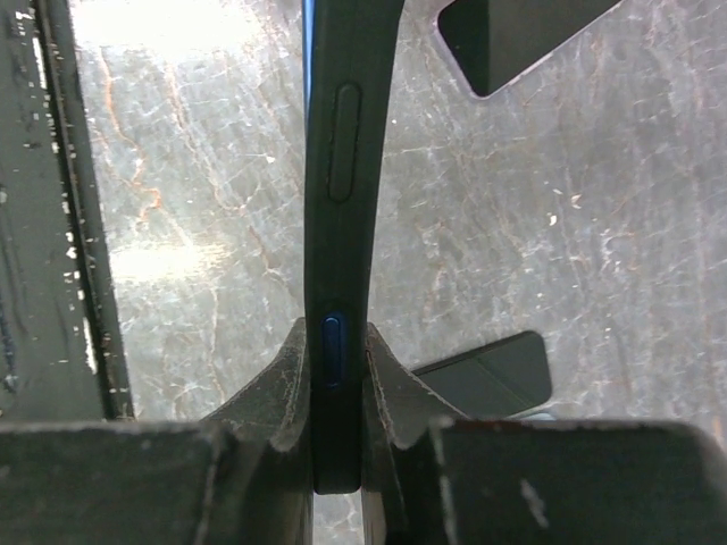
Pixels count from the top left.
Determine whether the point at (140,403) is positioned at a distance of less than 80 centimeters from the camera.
yes
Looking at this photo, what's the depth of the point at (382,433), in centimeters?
7
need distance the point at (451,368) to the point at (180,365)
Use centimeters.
22
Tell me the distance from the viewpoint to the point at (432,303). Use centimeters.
41
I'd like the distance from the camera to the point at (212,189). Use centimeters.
36
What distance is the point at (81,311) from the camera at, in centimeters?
36
